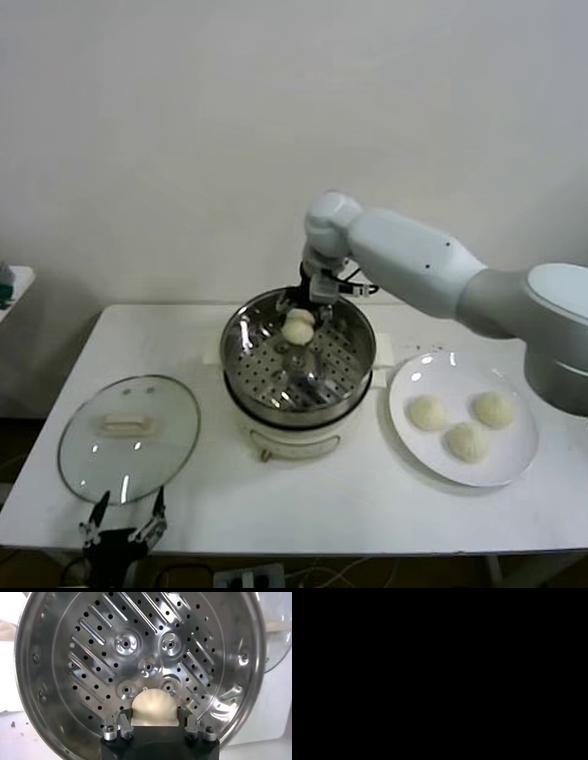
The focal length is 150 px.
Query: Compared with the point at (99, 708), is the point at (64, 644) closer to the camera? Format: JSON
Result: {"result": true}
Query: Compared with the point at (185, 741), is the perforated tray at (137, 646) closer to the camera? Format: JSON
Result: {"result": false}
Query: Compared with the point at (113, 624), is the point at (201, 659) closer to the camera? Format: JSON
Result: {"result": false}
Query: How far off is the point at (193, 633) from whoever took this picture? Report lengths in metres. Round it. Format: JSON
Result: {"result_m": 0.25}
Query: Give me the depth of the point at (180, 642). Report lengths in metres. Round it. Format: JSON
Result: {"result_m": 0.25}
Query: Can you estimate how far the point at (99, 708) is from the perforated tray at (137, 646)? Report lengths in metres. Round it. Format: JSON
Result: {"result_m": 0.12}
Query: Not the pixel distance, the real one: how far is the point at (201, 659) from the point at (185, 741)? Report lengths in metres. Round it. Format: JSON
Result: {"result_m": 0.16}
